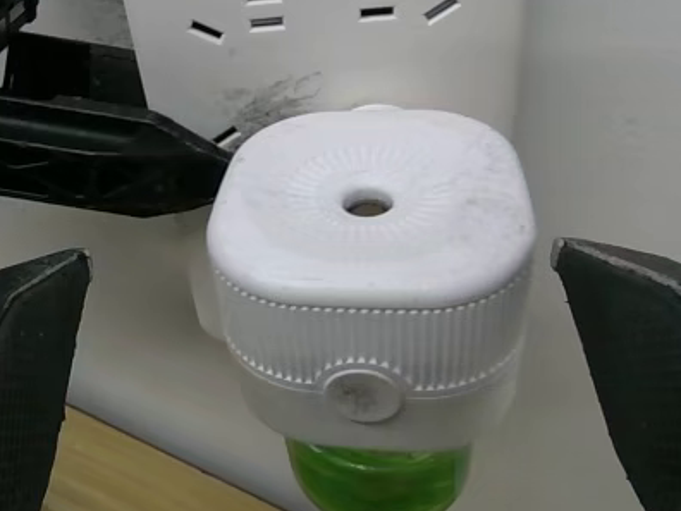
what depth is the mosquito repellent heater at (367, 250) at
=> Its depth is about 10.7 centimetres.
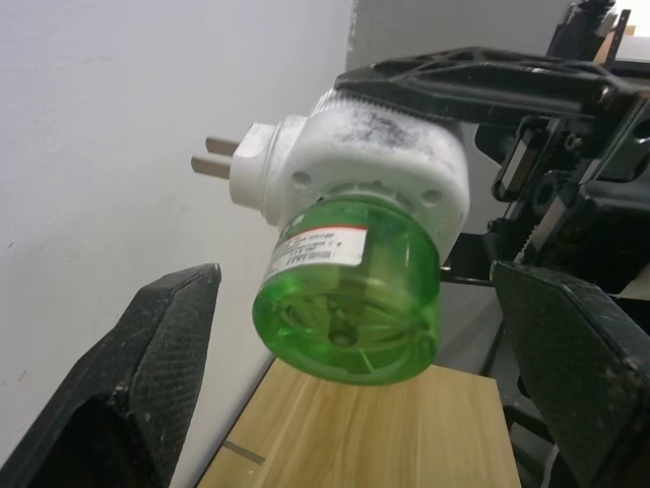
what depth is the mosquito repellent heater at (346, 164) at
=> Its depth is about 9.1 centimetres.
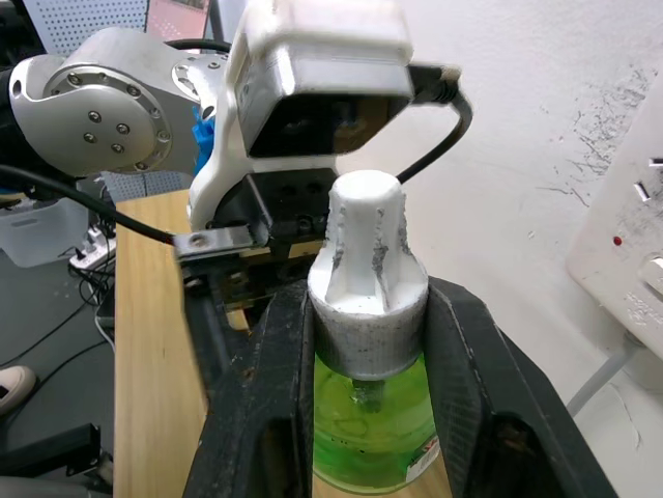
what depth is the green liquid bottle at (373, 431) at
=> Its depth is about 10.1 centimetres.
